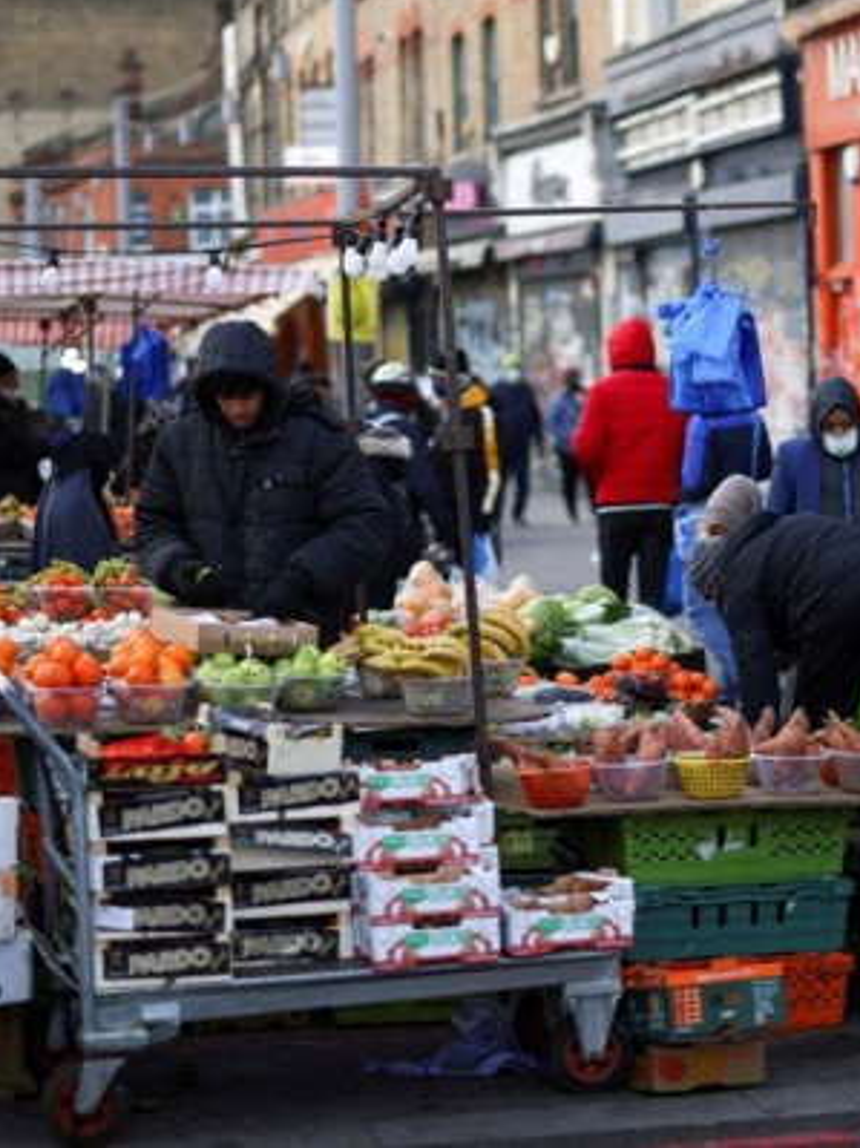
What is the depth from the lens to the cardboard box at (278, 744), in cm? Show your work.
Edge pixels: (219, 740), (344, 753)
Real size across the view ≈ 36.2 cm
Size in pixels = √((344 - 219)² + (753 - 740)²) = 126 px
Focal length ≈ 2800 px
Depth = focal length · real size / size in pixels = 2800 · 36.2 / 126 = 804.4 cm
